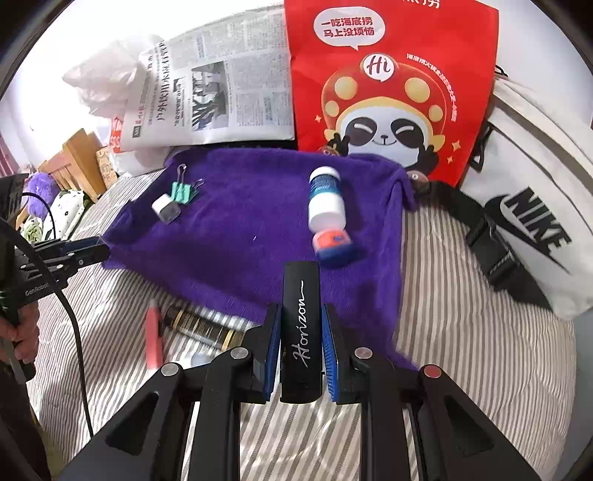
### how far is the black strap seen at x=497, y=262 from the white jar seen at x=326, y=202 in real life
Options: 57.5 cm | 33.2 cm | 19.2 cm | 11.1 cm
19.2 cm

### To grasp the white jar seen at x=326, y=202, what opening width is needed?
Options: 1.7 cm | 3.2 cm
3.2 cm

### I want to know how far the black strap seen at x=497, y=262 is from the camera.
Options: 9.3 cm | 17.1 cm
17.1 cm

